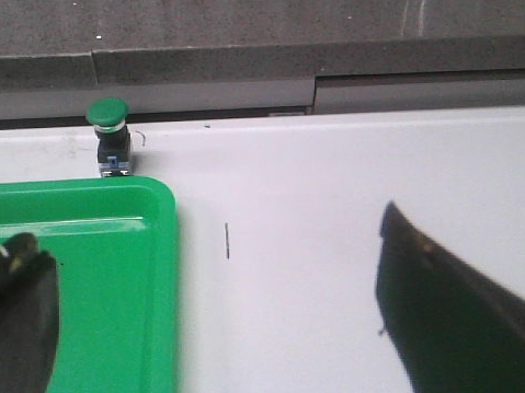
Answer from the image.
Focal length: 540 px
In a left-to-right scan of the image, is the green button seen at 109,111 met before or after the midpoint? before
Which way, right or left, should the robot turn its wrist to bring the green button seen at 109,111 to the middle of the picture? left
